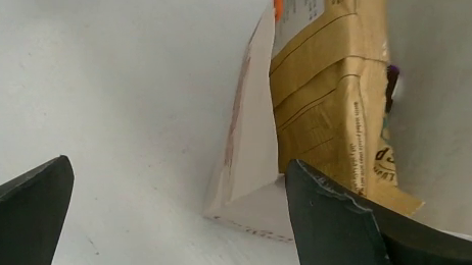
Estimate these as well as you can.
Give me the range from the camera to the chip bag at pixel (329, 77). Answer in a sentence.

Looking through the camera, the chip bag at pixel (329, 77) is about 21.7 centimetres away.

If I wanted my jaws lined up with the chip bag at pixel (329, 77), how far would I slide sideways? Answer in a sentence.

The off-center distance of the chip bag at pixel (329, 77) from the gripper centerline is 7.8 centimetres to the right.

